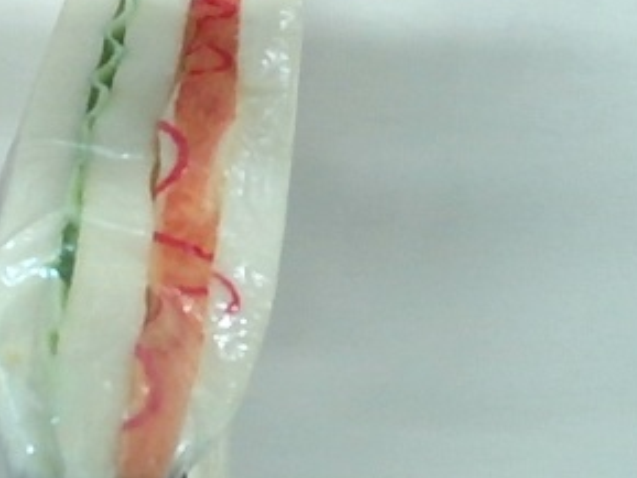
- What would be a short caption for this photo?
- Plastic-wrapped sandwich on a pale surface
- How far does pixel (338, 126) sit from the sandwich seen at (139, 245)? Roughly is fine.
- 17 cm
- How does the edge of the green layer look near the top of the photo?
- Wavy and frilly
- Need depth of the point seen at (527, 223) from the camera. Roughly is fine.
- 31 cm
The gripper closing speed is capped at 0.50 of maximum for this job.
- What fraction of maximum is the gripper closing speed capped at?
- 0.50
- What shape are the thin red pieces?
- Thin, curved strands
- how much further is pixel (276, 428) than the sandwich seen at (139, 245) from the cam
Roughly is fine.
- 20 cm
